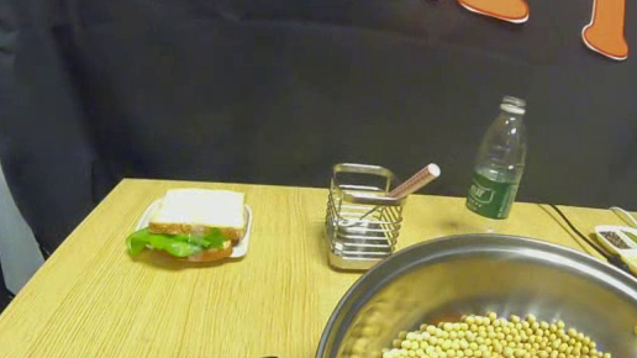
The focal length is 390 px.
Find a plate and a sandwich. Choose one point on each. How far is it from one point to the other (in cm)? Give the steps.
Plate: at (242, 246), depth ≈ 46.9 cm
Sandwich: at (193, 230), depth ≈ 42.7 cm
Gap in the image plane ≈ 5.6 cm
Depth gap = 46.9 − 42.7 = 4.2 cm
Distance = √(gap in the image plane² + depth gap²) = √(5.6² + 4.2²) = 7.0 cm
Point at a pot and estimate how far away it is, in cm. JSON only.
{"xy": [456, 277], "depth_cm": 24.9}
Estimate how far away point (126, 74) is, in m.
0.636
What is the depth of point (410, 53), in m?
0.595
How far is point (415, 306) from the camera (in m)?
0.244
